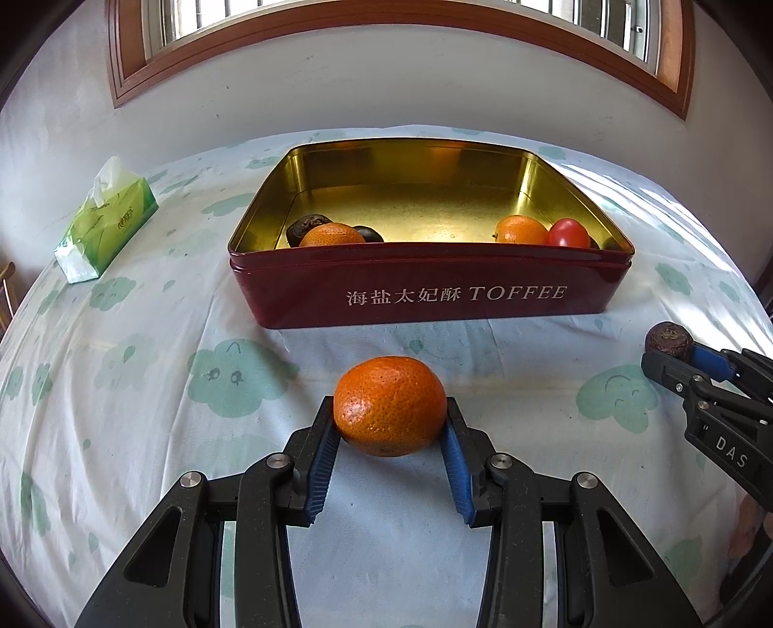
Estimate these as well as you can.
- Would the left arm have the shorter reach to the red tomato at pixel (567, 232), if arms stood at the photo's left and right edges?
= no
- Would shifting the orange at pixel (387, 402) to the left, in the camera's view, reduce its clearance from the red tomato at pixel (567, 232)?
= no
- In a Cartesian frame with y pointing up over the image, would subtracting the y of the red tomato at pixel (567, 232) from the y of the orange at pixel (387, 402) give a negative or positive number?
= negative
